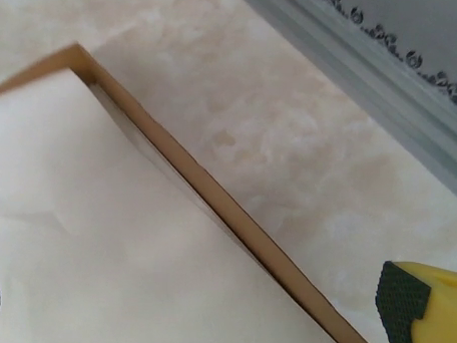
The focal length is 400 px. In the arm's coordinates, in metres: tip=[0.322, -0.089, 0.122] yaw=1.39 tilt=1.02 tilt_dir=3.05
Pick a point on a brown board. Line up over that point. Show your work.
Brown board: pixel (250, 235)
Going straight down, the gripper lands at: (218, 327)
Gap right in the picture ≈ 0.017 m
Gap up in the picture ≈ 0.042 m
Picture right, in the arm's axes = (cos(yaw), sin(yaw)) = (cos(1.39), sin(1.39)) = (0.180, 0.984)
Picture up, in the arm's axes = (-sin(yaw), cos(yaw)) = (-0.984, 0.180)
Move = gap right × picture right + gap up × picture up = 0.017 × (0.180, 0.984) + 0.042 × (-0.984, 0.180) = (-0.038, 0.024) m
New position = tip + move = (0.322, -0.089) + (-0.038, 0.024) = (0.284, -0.065) m
Distance to move = √((-0.038)² + 0.024²) = 0.045 m
Lined up already (within 0.02 m)? 0.045 ≥ 0.02, so no
